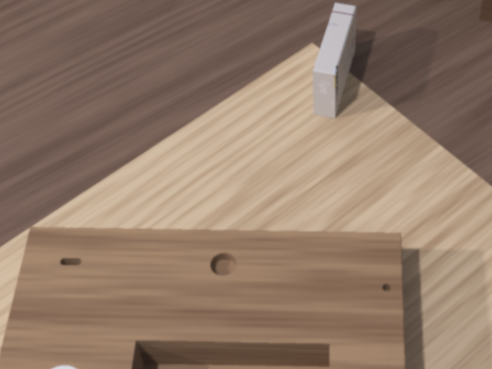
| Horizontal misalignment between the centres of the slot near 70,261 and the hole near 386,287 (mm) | 171 |
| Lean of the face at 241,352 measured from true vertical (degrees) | 0 |
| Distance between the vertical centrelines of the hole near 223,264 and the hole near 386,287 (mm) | 89 |
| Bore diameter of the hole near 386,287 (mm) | 5 |
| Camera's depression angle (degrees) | 54 |
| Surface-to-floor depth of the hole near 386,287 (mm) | 6 |
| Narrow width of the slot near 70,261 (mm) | 5 |
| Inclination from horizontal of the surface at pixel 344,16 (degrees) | 0 |
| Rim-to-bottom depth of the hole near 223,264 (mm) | 7 |
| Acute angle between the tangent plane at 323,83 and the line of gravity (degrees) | 0 |
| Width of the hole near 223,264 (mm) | 14 |
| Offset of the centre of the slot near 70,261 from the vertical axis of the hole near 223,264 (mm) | 83 |
